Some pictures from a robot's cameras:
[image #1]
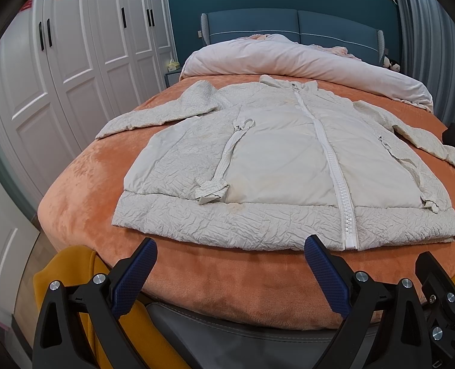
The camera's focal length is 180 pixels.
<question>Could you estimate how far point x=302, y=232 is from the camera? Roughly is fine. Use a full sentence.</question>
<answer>The range from the camera to point x=302, y=232 is 16 cm.</answer>
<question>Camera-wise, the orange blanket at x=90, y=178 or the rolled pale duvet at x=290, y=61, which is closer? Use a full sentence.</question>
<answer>Of the two, the orange blanket at x=90, y=178 and the rolled pale duvet at x=290, y=61, the one nearest the camera is the orange blanket.</answer>
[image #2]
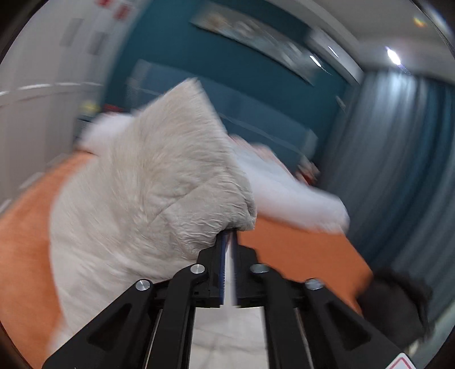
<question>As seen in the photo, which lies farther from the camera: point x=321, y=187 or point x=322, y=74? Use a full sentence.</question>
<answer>Of the pair point x=321, y=187 and point x=322, y=74, the one farther out is point x=321, y=187.</answer>
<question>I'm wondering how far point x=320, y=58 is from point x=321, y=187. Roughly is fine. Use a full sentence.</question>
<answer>Measured point to point, point x=321, y=187 and point x=320, y=58 are 160 cm apart.</answer>
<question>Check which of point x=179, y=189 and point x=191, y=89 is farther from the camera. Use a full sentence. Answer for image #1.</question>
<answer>Between point x=179, y=189 and point x=191, y=89, the more distant from the lens is point x=191, y=89.</answer>
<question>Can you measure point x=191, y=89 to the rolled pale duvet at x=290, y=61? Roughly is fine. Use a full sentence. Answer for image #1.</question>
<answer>The distance from point x=191, y=89 to the rolled pale duvet at x=290, y=61 is 71 cm.</answer>
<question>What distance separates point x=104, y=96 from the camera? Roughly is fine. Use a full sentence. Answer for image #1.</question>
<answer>Relative to the camera, point x=104, y=96 sits at a depth of 106 cm.</answer>
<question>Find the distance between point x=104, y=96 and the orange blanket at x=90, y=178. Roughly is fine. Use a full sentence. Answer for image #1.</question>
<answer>A string stretched from point x=104, y=96 to the orange blanket at x=90, y=178 would measure 116 cm.</answer>
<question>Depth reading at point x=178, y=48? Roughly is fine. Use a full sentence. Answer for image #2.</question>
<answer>The estimated depth of point x=178, y=48 from the camera is 124 cm.</answer>
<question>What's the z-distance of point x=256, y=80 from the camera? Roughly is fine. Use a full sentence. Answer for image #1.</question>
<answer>Looking through the camera, point x=256, y=80 is about 81 cm away.</answer>
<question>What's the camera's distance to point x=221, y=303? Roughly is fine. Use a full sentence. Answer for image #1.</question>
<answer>The distance between the lens and point x=221, y=303 is 15 cm.</answer>
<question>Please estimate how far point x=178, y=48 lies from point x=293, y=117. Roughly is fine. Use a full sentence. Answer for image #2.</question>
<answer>The distance from point x=178, y=48 to point x=293, y=117 is 140 cm.</answer>
